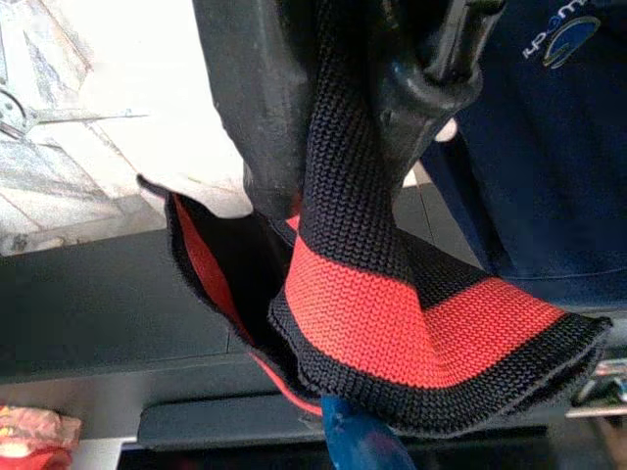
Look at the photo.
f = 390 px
Along the viewing direction, how far away is the spot at pixel x=45, y=225, in inches? Use a full sentence.
=> The spot at pixel x=45, y=225 is at a depth of 46 inches.
Compare the spot at pixel x=212, y=157 with the collar near x=391, y=322: which one is closer to the camera? Use a full sentence.
=> The nearer to the camera, of the spot at pixel x=212, y=157 and the collar near x=391, y=322, is the collar near x=391, y=322.
What's the range from the camera to the spot at pixel x=76, y=199, in inches? Use a full sentence.
=> The spot at pixel x=76, y=199 lies at roughly 43 inches from the camera.
How far does the spot at pixel x=589, y=329 lie from the point of view of this shot, in inches? Use a full sentence.
=> Looking through the camera, the spot at pixel x=589, y=329 is about 3 inches away.
Please tell me the depth of the spot at pixel x=455, y=336 as seen from the camera. I need it in inches. Use a full sentence.
=> From the viewpoint of this photo, the spot at pixel x=455, y=336 is 3 inches away.
What distance separates the spot at pixel x=455, y=336 from the spot at pixel x=61, y=196, in inches? Use a full sentence.
=> The distance of the spot at pixel x=455, y=336 from the spot at pixel x=61, y=196 is about 50 inches.
Tell me how far into the scene the spot at pixel x=61, y=196 sits, measured from the camera. I need it in inches. Answer in a sentence.
=> The camera's distance to the spot at pixel x=61, y=196 comes out to 43 inches.
